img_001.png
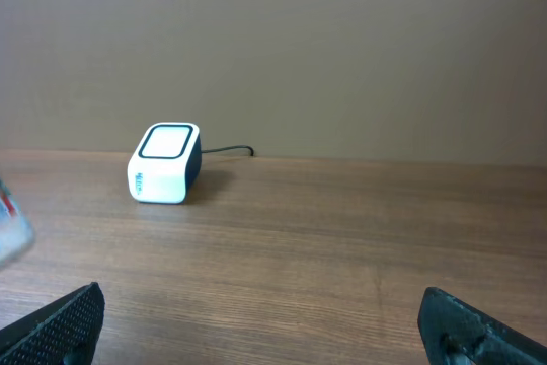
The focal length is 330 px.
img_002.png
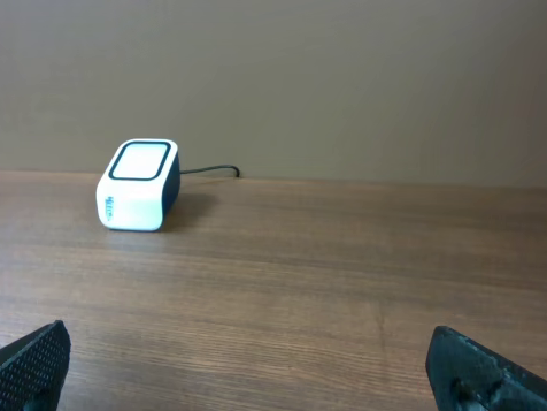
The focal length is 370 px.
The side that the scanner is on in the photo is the left.
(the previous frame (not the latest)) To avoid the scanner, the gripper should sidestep right.
